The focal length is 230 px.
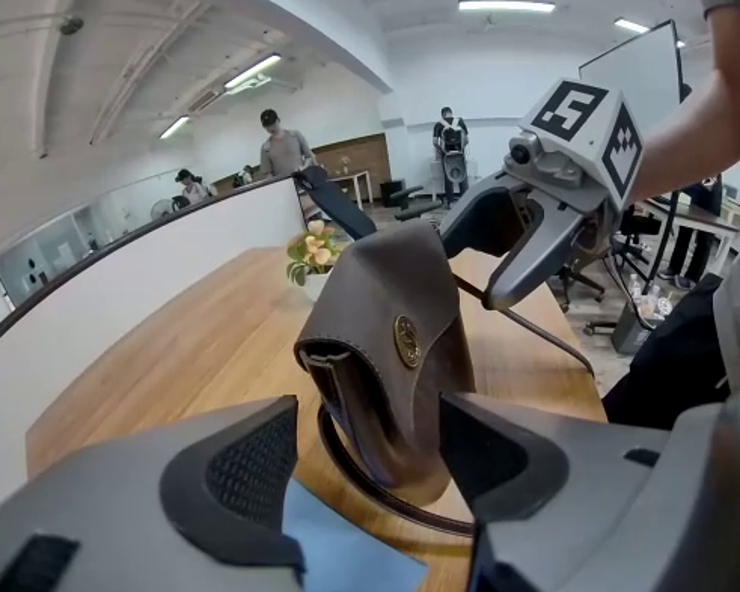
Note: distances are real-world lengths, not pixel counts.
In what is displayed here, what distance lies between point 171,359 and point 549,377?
64.1cm

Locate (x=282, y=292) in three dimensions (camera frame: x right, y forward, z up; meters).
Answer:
(-0.210, 0.527, 0.006)

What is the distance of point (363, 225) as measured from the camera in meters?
1.414

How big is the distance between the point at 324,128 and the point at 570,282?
4.904 meters

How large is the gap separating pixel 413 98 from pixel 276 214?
391.6cm

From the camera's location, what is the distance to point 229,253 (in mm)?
845

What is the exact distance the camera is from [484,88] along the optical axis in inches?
106.34

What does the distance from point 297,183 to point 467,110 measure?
377.5cm

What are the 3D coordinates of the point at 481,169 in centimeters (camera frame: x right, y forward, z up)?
(203.5, 353.4, 227.9)

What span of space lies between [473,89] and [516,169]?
4537mm

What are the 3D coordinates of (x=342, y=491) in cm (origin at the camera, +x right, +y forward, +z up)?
(-2.5, 18.0, -18.7)

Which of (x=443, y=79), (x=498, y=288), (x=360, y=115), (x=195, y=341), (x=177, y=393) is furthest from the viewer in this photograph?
(x=360, y=115)

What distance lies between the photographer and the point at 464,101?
2.950m

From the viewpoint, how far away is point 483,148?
130.47 inches

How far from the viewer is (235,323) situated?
1.466ft

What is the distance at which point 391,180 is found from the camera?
13.984ft

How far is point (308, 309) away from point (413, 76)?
15.213 ft

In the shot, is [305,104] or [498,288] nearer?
[498,288]

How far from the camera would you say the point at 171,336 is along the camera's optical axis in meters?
0.436

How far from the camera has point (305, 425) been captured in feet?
0.807

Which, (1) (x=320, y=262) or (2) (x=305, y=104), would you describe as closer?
(1) (x=320, y=262)

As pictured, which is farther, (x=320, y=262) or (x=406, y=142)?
(x=406, y=142)

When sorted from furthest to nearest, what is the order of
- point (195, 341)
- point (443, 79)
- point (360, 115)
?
point (360, 115) > point (443, 79) > point (195, 341)
